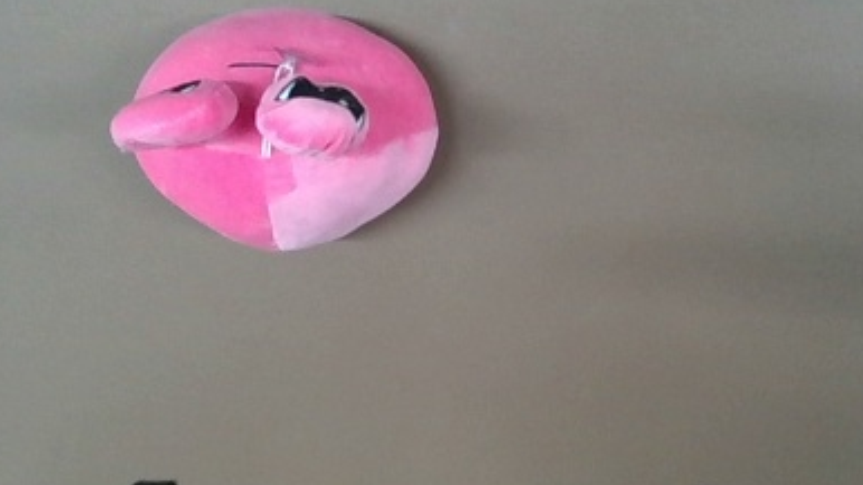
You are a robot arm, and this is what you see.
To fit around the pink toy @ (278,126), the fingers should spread 15.0 centimetres.
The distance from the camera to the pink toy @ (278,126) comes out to 42.6 centimetres.
